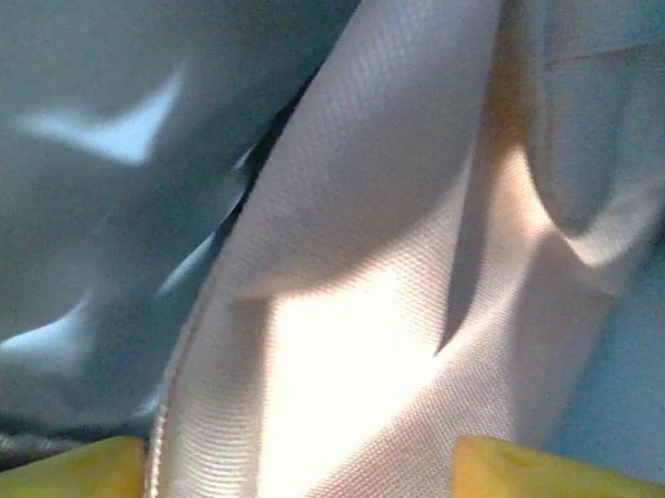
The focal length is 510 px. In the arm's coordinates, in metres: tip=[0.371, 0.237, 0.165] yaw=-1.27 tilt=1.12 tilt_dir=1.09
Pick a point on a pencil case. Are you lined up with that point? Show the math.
Pencil case: at (393, 346)
Where the gripper would land if it went straight down: (298, 462)
Error right in the picture ≈ 0.008 m
Error up in the picture ≈ 0.022 m
Picture right, in the arm's axes = (cos(yaw), sin(yaw)) = (cos(-1.27), sin(-1.27)) = (0.296, -0.955)
Picture up, in the arm's axes = (-sin(yaw), cos(yaw)) = (0.955, 0.296)
Move = error right × picture right + error up × picture up = 0.008 × (0.296, -0.955) + 0.022 × (0.955, 0.296) = (0.023, -0.001) m
New position = tip + move = (0.371, 0.237) + (0.023, -0.001) = (0.394, 0.236) m
Length of the move = √(0.023² + (-0.001)²) = 0.023 m
Lined up (within 0.02 m)? 0.023 ≥ 0.02, so no
